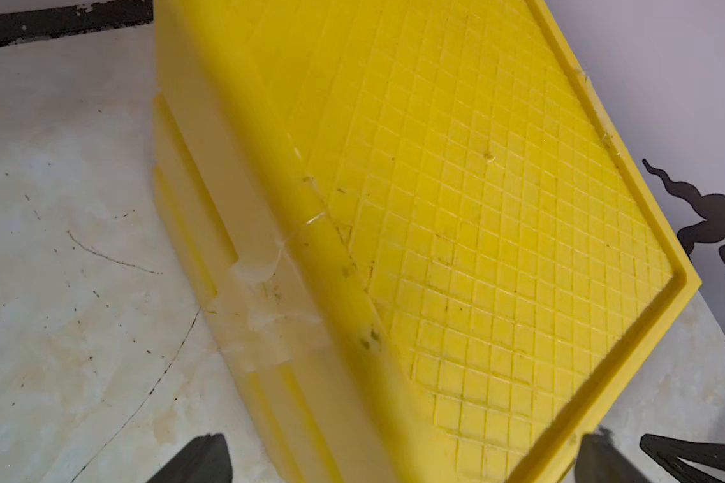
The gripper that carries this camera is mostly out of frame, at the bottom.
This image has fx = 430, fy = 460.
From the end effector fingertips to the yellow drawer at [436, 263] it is 2.6 inches.
